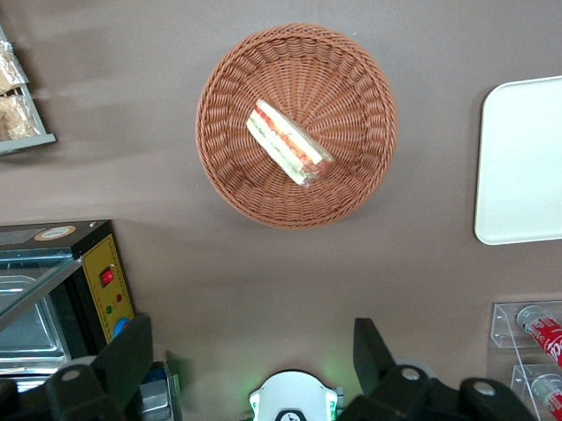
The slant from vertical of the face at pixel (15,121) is 74°.
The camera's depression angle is 70°.
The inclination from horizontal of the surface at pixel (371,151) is 59°.
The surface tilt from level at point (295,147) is 38°.
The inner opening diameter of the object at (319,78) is 27.4 cm.
